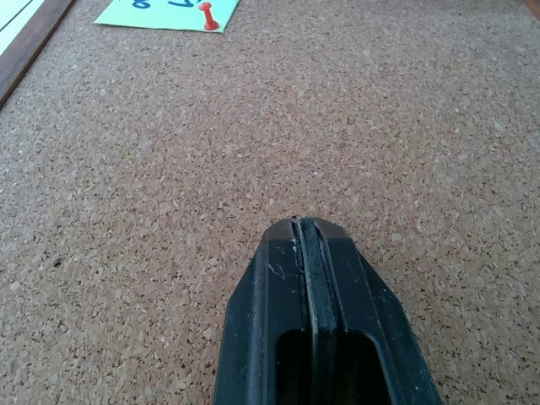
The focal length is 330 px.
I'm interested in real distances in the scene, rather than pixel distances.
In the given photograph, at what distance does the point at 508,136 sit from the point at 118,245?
0.490 ft

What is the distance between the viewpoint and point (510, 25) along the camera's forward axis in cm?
17.0

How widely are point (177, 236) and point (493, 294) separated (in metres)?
0.10

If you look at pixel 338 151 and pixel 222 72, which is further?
pixel 222 72

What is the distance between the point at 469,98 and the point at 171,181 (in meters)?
0.13

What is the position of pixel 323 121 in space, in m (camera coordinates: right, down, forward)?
(0.022, -0.034, 0.137)

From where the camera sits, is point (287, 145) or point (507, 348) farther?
point (287, 145)

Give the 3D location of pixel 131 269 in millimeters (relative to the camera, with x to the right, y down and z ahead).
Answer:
(-44, 20, 105)

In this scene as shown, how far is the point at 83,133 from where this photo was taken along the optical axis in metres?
0.14

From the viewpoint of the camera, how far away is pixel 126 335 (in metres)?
0.09

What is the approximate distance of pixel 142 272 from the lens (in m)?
0.10

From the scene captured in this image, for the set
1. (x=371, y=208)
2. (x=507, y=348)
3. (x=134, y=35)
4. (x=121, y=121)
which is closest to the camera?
(x=507, y=348)

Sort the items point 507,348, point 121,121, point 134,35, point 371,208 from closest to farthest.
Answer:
point 507,348, point 371,208, point 121,121, point 134,35

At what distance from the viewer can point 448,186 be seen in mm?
117

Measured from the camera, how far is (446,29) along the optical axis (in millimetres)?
170

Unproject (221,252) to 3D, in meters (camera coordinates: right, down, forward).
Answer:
(-0.016, 0.015, 0.107)

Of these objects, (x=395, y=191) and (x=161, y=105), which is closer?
(x=395, y=191)

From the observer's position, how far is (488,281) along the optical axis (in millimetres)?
98

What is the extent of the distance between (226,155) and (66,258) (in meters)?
0.07

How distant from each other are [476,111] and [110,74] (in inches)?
6.60

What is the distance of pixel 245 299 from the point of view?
7.1 centimetres

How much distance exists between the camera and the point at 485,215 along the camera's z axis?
110mm

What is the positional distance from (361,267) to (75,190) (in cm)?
10.8
